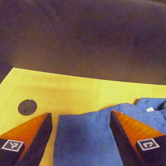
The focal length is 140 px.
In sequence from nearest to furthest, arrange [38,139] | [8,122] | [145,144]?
[145,144] → [38,139] → [8,122]

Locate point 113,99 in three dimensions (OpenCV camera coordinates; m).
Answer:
(0.084, 0.052, 0.364)

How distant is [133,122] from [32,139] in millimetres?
93

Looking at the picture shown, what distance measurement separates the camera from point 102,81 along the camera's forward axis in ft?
1.297

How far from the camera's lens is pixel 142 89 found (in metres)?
0.369

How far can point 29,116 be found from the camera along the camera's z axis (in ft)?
1.123

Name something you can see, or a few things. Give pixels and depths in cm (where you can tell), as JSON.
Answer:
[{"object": "yellow wooden table", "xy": [71, 91], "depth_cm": 39.0}, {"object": "blue knit garment", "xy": [88, 153]}]

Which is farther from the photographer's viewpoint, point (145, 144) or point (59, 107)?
point (59, 107)

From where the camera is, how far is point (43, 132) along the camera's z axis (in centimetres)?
12.4

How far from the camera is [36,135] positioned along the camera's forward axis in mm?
105

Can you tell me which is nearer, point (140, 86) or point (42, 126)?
point (42, 126)

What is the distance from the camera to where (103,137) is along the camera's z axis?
0.875 feet

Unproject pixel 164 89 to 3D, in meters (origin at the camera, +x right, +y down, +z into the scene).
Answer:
(0.247, 0.029, 0.357)

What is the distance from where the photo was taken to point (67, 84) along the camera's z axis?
0.405 m

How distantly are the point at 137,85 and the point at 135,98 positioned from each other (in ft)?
0.145

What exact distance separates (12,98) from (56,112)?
0.155 m

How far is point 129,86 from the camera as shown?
0.380m

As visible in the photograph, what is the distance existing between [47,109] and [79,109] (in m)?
0.087
